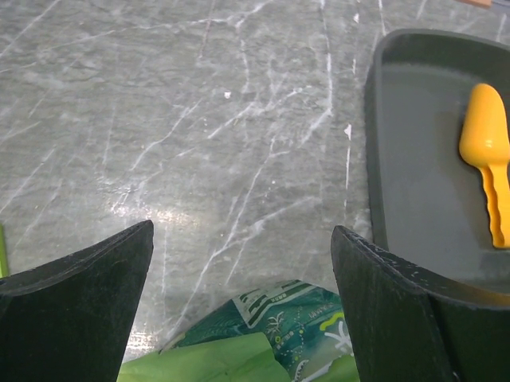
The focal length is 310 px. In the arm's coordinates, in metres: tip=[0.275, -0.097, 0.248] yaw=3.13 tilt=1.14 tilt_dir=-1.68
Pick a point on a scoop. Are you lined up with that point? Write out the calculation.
Scoop: pixel (484, 146)
Going straight down, the gripper lands at: (210, 255)
Offset right in the picture ≈ 0.355 m
Offset up in the picture ≈ 0.146 m
Picture right, in the arm's axes = (cos(yaw), sin(yaw)) = (cos(3.13), sin(3.13)) = (-1.000, 0.012)
Picture up, in the arm's axes = (-sin(yaw), cos(yaw)) = (-0.012, -1.000)
Move = offset right × picture right + offset up × picture up = 0.355 × (-1.000, 0.012) + 0.146 × (-0.012, -1.000) = (-0.357, -0.142) m
Goal = tip + move = (0.275, -0.097) + (-0.357, -0.142) = (-0.082, -0.239) m
Length of the move = √((-0.357)² + (-0.142)²) = 0.384 m
Lined up (within 0.02 m)? 0.384 ≥ 0.02, so no
